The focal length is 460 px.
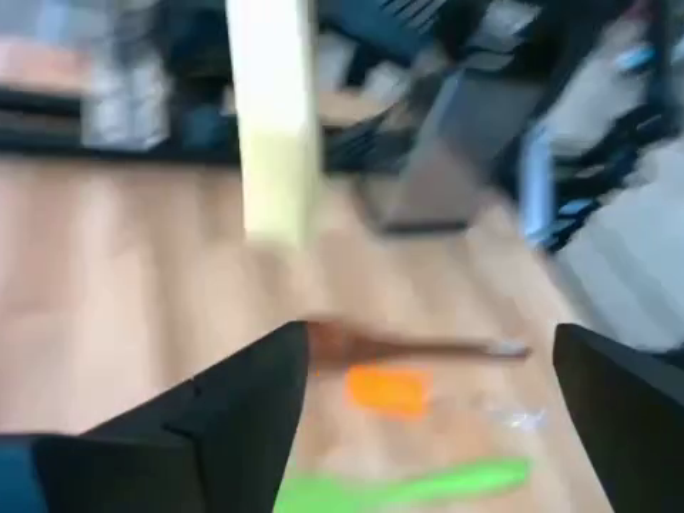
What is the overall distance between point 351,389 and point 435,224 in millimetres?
219

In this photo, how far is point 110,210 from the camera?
380 millimetres

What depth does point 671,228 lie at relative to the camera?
2.525 meters

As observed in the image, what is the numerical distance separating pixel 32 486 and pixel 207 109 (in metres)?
0.403

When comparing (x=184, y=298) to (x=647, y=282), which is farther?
(x=647, y=282)

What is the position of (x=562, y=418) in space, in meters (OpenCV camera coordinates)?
(0.185, 0.136, 0.369)

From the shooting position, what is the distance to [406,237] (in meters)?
0.466

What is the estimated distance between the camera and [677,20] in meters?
0.560

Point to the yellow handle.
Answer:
(274, 130)

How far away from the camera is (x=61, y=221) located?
0.360 meters

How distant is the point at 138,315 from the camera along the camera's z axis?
1.073ft

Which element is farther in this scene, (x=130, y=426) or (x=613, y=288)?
(x=613, y=288)

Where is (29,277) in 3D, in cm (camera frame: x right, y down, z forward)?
(-20.4, 1.4, 32.4)

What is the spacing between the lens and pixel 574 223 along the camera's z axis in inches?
26.90

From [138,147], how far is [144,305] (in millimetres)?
155

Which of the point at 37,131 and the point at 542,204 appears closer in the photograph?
the point at 37,131

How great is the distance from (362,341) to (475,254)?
7.27 inches

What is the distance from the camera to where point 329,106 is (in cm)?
57.4
